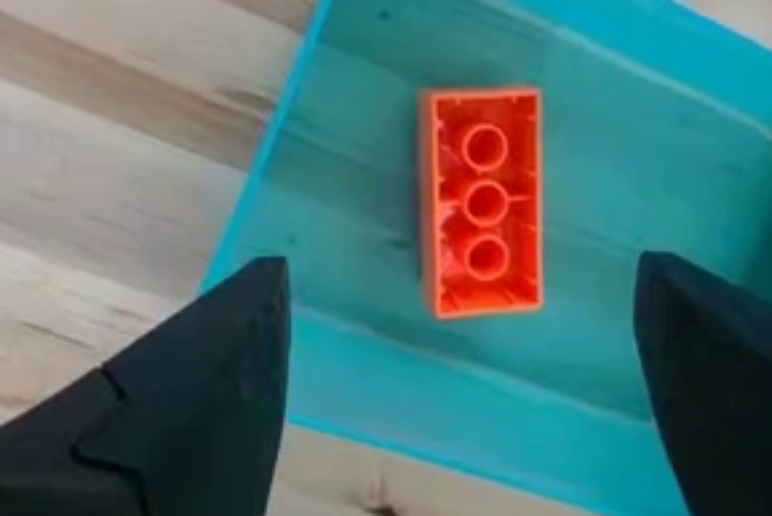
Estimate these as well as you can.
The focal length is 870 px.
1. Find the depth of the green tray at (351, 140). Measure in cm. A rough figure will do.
26 centimetres
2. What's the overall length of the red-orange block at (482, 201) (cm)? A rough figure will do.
7 centimetres
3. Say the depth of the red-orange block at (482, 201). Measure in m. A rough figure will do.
0.26 metres
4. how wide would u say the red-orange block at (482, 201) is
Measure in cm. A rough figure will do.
4 centimetres
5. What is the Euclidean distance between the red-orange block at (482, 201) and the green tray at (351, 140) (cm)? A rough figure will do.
4 centimetres
